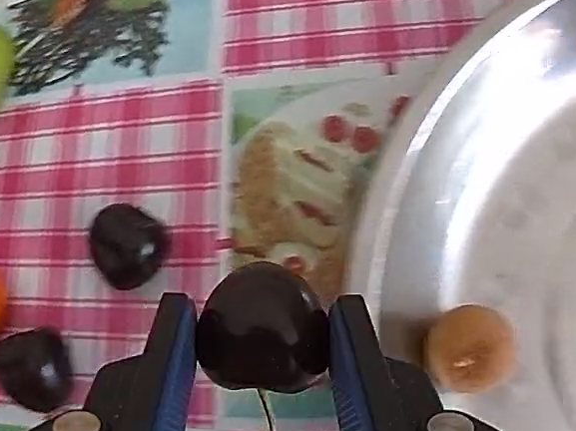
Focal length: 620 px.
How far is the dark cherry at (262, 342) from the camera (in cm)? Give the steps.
Physical size ≈ 2.6 cm
Endpoints: (262, 261), (262, 389)
Size in pixels = 389 − 261 = 128 px
Depth = focal length × physical size / size in pixels = 620 × 2.6 / 128 = 12.6 cm
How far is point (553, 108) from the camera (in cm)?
19.0
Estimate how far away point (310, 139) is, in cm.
21.2
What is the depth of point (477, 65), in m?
0.173
